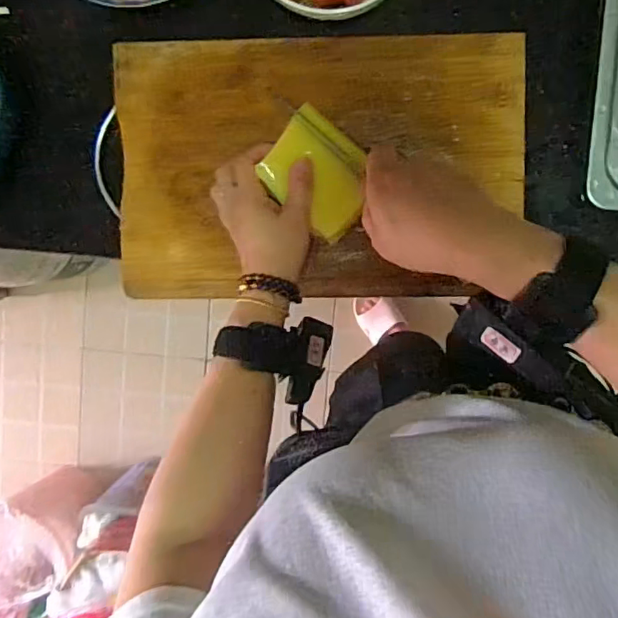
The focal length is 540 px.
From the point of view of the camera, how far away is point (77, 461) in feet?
4.589

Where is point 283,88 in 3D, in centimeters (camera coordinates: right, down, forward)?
(-2.2, -20.4, 48.7)

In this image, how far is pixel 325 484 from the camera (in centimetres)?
26.9

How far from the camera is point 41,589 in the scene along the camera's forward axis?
1.208 m

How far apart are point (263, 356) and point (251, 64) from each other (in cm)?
26.7

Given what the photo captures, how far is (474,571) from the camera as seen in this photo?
0.687 ft

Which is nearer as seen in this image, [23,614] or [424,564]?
[424,564]

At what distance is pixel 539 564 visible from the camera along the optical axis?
203 mm

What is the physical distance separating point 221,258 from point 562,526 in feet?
1.259

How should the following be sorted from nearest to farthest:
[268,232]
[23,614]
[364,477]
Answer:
[364,477] < [268,232] < [23,614]

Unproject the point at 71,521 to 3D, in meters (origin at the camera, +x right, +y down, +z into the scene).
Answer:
(-0.487, 0.436, 1.205)

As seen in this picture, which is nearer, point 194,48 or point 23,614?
point 194,48

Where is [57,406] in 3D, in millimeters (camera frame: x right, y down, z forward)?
(-608, 233, 1399)

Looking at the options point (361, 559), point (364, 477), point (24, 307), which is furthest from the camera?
point (24, 307)

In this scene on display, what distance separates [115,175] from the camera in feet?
1.752

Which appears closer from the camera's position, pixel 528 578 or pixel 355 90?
pixel 528 578

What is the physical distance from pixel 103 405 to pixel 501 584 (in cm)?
131.4

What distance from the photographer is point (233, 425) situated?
40.6 centimetres

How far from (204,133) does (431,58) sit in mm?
221

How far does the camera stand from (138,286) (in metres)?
0.525

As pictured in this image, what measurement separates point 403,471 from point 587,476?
8.2 cm

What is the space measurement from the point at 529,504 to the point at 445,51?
1.319 ft

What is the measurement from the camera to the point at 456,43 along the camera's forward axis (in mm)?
465
